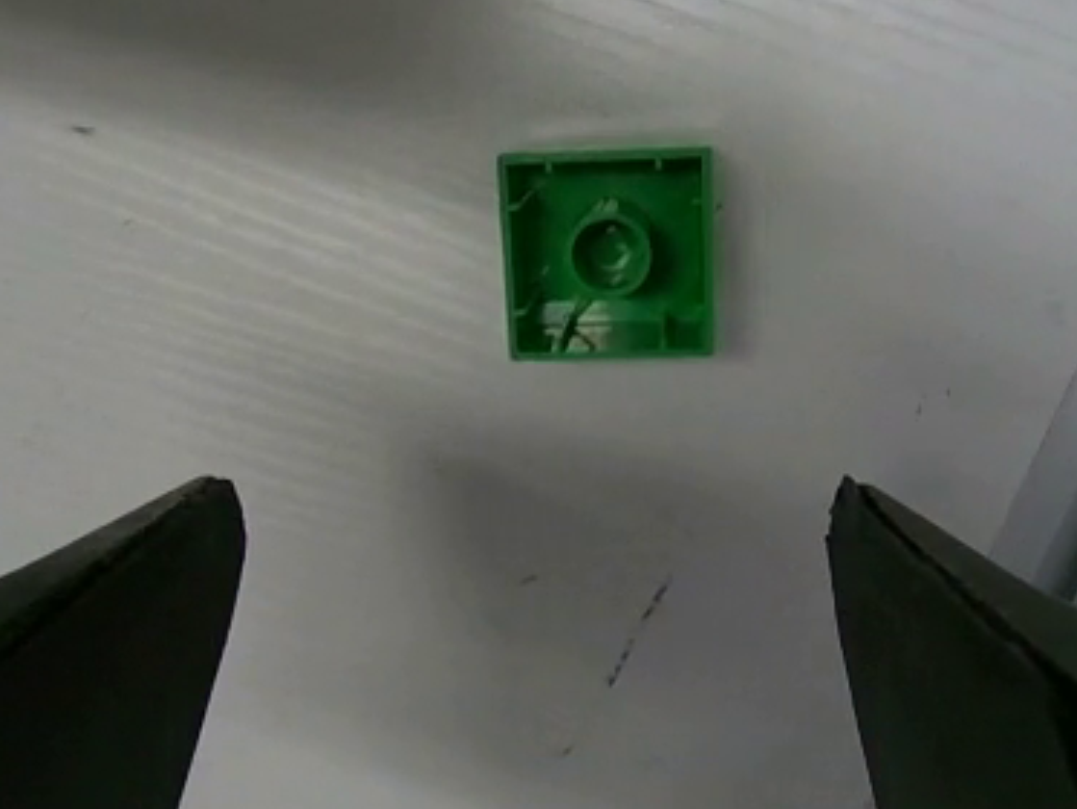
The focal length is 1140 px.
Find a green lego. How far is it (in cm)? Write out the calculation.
Position in the image: (610, 226)
Edge pixels: (502, 257), (710, 250)
Apparent span = √((710 − 502)² + (257 − 250)²) = 208 px
True span ≈ 3.1 cm
Depth = focal length × true span ÷ apparent span = 1140 × 3.1 ÷ 208 = 17.0 cm
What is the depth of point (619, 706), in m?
0.217
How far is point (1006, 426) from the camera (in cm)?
19.5
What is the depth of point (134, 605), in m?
0.113
